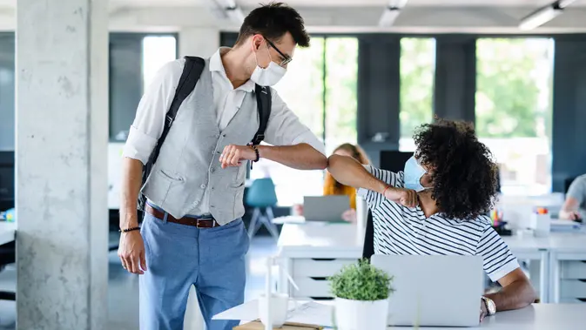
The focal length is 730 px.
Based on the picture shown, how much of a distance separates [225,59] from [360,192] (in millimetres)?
720

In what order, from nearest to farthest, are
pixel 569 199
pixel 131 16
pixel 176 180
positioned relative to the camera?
pixel 176 180, pixel 569 199, pixel 131 16

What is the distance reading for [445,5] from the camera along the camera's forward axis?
982 cm

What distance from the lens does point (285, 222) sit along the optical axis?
521 cm

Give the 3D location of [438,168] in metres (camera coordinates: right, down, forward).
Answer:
(0.51, 0.01, 2.57)

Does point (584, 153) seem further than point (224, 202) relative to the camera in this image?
Yes

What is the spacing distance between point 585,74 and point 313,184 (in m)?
4.18

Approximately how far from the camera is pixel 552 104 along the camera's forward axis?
34.2ft

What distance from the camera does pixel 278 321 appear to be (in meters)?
1.79

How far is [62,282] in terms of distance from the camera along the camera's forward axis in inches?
169

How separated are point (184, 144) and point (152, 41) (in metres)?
8.40

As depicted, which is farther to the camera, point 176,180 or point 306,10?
point 306,10

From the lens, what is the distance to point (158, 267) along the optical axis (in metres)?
2.44

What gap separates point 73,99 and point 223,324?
7.32 ft

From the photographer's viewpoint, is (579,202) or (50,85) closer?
(50,85)

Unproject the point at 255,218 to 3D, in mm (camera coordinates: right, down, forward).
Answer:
(-515, 731, 10047)

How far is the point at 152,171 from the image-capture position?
8.10ft

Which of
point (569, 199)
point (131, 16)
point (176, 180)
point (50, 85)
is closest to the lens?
point (176, 180)

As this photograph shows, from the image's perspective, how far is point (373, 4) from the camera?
9.86 metres

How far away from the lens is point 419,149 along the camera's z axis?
8.70 ft

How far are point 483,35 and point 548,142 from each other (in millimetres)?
1813

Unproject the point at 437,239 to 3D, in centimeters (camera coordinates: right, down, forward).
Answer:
(51, 26, 255)

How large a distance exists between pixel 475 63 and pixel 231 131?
27.8 ft
